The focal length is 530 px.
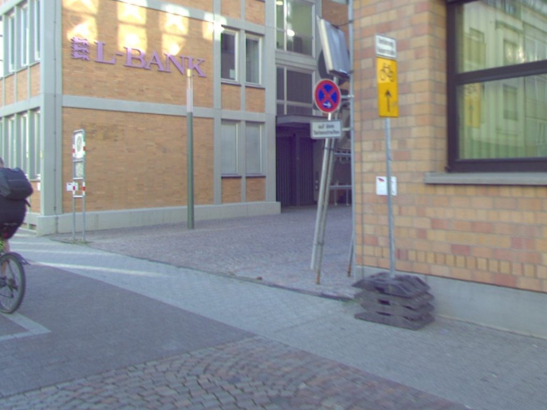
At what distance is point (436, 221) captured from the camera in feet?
18.5

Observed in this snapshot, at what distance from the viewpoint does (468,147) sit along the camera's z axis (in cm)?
593

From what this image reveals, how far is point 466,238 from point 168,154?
43.5 feet

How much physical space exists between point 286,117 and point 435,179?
19.1 m

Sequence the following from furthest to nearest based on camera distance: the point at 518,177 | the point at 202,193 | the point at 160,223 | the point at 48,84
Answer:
the point at 202,193 > the point at 160,223 > the point at 48,84 > the point at 518,177

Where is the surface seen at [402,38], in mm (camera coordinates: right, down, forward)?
(1428, -1791, 5630)

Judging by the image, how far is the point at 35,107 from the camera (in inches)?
608

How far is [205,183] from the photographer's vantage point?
1823 centimetres

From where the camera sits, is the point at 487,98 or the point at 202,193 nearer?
the point at 487,98

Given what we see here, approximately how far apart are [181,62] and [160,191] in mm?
4164

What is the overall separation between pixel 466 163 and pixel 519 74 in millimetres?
1078

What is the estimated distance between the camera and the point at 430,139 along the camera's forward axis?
18.6 ft

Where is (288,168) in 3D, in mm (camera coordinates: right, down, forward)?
(830, -1859, 27117)

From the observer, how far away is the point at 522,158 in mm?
5213

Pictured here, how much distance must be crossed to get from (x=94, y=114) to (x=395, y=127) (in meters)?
11.9

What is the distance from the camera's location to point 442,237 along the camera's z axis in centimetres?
558

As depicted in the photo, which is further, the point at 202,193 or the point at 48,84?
the point at 202,193

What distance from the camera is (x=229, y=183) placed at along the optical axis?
742 inches

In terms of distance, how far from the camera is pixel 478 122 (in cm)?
583

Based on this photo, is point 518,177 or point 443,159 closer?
point 518,177

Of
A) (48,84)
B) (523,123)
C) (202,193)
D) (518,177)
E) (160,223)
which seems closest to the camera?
(518,177)

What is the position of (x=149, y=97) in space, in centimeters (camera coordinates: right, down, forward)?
(-382, -328, 1682)

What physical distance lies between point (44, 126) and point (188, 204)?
427 centimetres
